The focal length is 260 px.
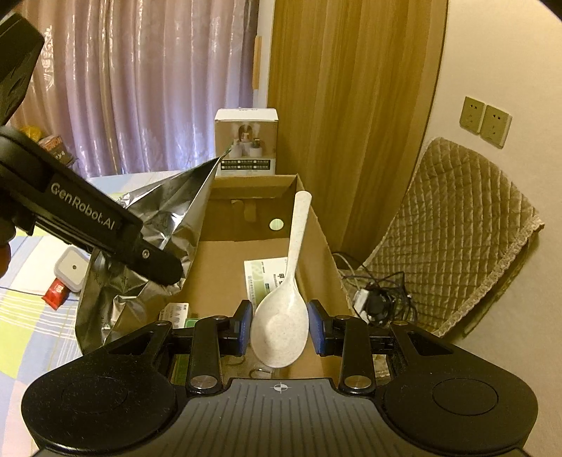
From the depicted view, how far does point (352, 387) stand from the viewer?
0.055 metres

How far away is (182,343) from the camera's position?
3.35 inches

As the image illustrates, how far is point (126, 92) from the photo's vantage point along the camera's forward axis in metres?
1.138

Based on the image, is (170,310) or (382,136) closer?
(170,310)

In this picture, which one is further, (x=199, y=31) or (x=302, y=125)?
(x=199, y=31)

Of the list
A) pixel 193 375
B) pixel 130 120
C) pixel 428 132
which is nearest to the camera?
pixel 193 375

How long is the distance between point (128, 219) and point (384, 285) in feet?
2.673

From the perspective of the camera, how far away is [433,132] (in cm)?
65.4

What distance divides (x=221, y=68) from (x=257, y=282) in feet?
4.266

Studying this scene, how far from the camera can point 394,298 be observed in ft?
2.385

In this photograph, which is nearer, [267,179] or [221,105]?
[267,179]

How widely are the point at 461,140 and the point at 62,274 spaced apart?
0.929 m

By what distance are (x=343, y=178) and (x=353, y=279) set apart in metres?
0.324

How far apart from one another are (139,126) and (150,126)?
0.074 meters

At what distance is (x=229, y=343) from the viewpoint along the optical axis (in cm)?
9.5

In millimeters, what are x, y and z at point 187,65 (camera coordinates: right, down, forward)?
(-504, -966, 1128)

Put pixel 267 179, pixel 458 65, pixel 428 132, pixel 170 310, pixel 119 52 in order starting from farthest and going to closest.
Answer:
pixel 119 52 > pixel 428 132 > pixel 458 65 > pixel 267 179 > pixel 170 310

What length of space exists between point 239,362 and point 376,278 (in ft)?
2.108

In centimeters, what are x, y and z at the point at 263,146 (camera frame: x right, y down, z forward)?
(-3.3, -20.3, 52.6)

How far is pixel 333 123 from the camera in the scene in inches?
25.93

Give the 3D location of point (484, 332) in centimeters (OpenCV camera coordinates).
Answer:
(50.9, 22.0, 48.2)

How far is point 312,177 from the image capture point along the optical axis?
0.762 metres

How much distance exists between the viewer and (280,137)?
2.203ft
